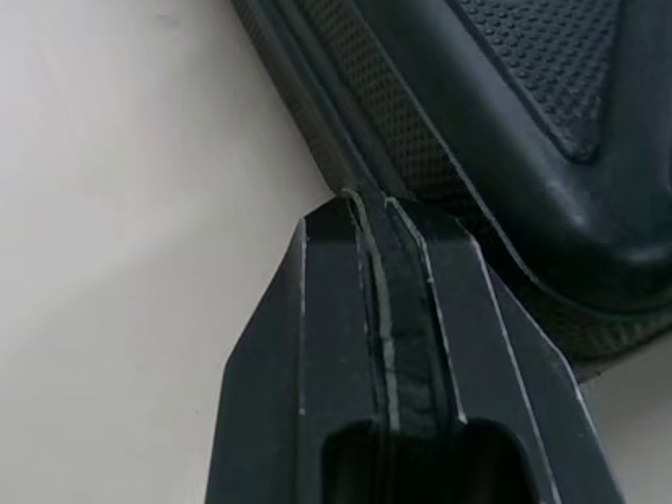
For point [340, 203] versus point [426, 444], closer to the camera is point [426, 444].
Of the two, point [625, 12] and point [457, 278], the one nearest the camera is point [457, 278].
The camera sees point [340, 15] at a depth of 10.2 cm.
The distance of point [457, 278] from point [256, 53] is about 10.5 cm.
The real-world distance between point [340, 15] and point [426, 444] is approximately 7.2 cm.
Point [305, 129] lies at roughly 13.1 cm from the camera.
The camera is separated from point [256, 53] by 15.3 cm.
